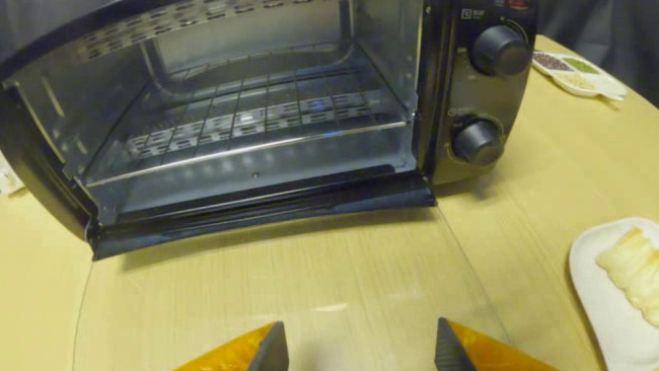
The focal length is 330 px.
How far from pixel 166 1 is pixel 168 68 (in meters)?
0.243

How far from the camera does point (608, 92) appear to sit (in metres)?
0.370

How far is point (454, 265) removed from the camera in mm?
208

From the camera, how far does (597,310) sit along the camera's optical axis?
15.1cm

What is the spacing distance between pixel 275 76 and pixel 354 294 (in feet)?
0.905

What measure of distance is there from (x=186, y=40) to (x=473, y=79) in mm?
303

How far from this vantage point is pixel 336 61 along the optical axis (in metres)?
0.360

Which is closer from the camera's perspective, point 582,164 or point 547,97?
point 582,164

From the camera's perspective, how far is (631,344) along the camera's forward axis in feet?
0.405

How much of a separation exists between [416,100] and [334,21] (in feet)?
0.697

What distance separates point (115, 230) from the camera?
212 mm

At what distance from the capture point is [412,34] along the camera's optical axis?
173 mm

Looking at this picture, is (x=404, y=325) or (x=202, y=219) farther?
(x=202, y=219)

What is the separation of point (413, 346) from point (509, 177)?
0.199 meters

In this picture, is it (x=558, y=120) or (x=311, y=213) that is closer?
(x=311, y=213)

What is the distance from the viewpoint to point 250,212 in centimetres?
21.8

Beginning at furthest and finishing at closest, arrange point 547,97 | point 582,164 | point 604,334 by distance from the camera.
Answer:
point 547,97 > point 582,164 > point 604,334

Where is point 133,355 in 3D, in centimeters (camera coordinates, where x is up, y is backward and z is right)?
(-12.5, -16.6, -13.8)

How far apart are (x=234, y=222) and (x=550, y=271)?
0.224 metres

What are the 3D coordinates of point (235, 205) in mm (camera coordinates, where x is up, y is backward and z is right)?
(-14, -215, -63)

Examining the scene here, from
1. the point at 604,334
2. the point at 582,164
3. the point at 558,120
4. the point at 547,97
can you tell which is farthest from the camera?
the point at 547,97

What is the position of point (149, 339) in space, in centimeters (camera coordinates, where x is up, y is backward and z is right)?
(-11.4, -17.7, -12.6)

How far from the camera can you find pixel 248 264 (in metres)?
0.228
